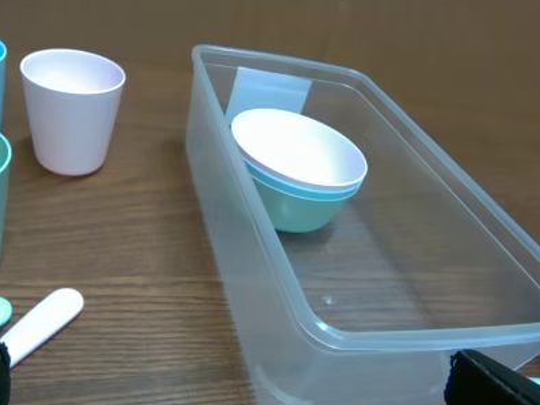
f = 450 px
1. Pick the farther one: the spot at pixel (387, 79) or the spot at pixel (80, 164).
Comparing the spot at pixel (80, 164) and the spot at pixel (387, 79), the more distant object is the spot at pixel (387, 79).
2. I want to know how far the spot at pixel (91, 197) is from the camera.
The estimated depth of the spot at pixel (91, 197) from the camera is 13.8 inches.
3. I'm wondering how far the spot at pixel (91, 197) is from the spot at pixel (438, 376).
The spot at pixel (438, 376) and the spot at pixel (91, 197) sit about 10.8 inches from each other.
